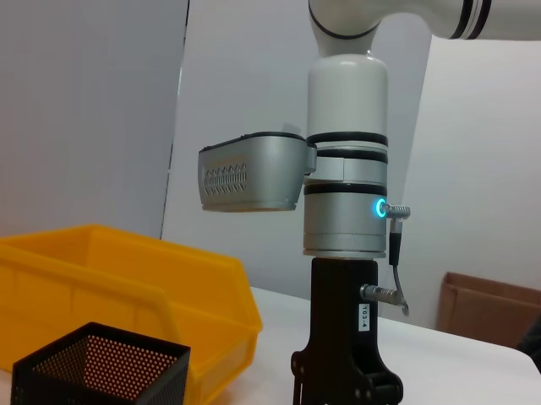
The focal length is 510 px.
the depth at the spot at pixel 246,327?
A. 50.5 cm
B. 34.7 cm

A. 50.5 cm

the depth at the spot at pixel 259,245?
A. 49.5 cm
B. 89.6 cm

B. 89.6 cm

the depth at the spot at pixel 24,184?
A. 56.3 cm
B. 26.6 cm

A. 56.3 cm

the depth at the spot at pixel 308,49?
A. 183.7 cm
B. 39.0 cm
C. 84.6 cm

C. 84.6 cm

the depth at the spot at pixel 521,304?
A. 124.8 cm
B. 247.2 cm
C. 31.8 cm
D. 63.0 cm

B. 247.2 cm

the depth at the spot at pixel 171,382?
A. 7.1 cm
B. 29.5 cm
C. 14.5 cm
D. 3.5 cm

B. 29.5 cm

